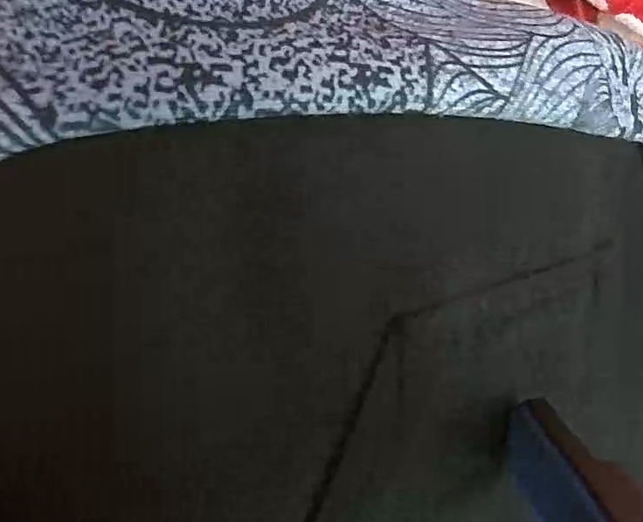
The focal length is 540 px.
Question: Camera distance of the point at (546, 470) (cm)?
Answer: 9.7 centimetres from the camera.

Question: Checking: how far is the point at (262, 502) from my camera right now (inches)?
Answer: The camera is 3.4 inches from the point at (262, 502).

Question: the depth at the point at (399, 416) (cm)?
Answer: It's about 10.2 centimetres away.

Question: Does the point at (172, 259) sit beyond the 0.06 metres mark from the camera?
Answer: Yes

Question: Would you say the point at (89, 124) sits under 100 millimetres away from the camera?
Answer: Yes

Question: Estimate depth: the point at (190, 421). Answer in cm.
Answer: 8.3 centimetres from the camera.

